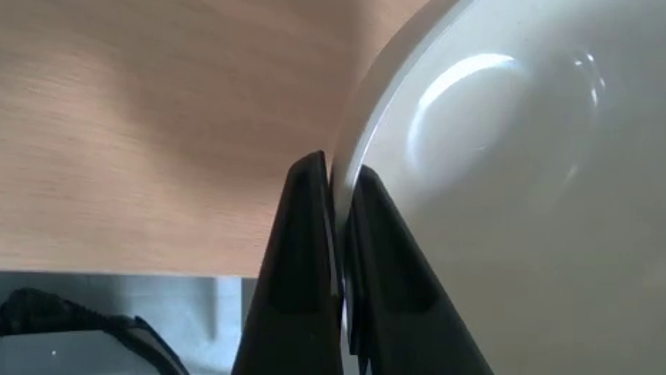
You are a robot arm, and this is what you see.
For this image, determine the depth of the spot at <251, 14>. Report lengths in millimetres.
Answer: 180 mm
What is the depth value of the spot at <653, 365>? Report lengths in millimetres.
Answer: 174 mm
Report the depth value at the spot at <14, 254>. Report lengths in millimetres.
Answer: 120 mm
